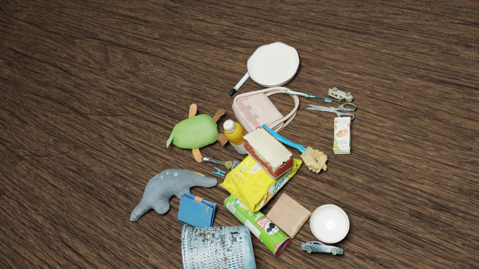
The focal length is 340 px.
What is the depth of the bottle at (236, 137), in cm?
117.6
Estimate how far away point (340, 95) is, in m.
1.19
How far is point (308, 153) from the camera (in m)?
1.12
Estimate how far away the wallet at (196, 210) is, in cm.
117.2
